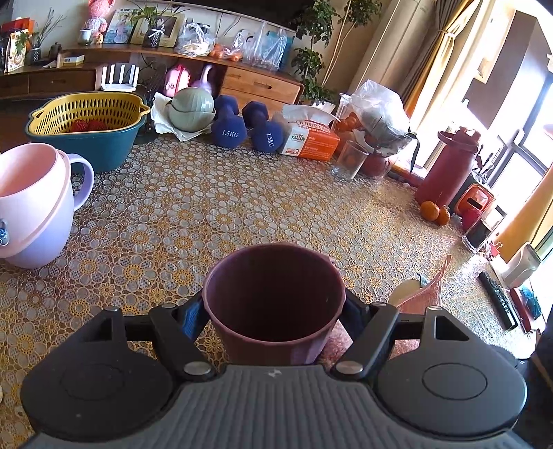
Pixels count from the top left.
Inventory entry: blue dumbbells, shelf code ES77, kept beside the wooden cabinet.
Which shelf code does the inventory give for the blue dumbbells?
The shelf code for the blue dumbbells is ES77.
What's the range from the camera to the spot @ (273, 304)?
I'd estimate 0.167 meters.
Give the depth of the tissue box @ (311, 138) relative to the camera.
It's roughly 0.507 meters from the lens.
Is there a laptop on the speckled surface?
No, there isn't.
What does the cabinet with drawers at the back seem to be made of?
Brown wood
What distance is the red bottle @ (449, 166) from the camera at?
0.543 meters.
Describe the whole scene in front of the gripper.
A black gripper is in front of a speckled brown surface with household items around its edges, including a basket, dumbbells, a lilac container with a handle and some orange fruit. Behind it is a wooden cabinet with drawers and plants, and there are curtains and a window on the right.
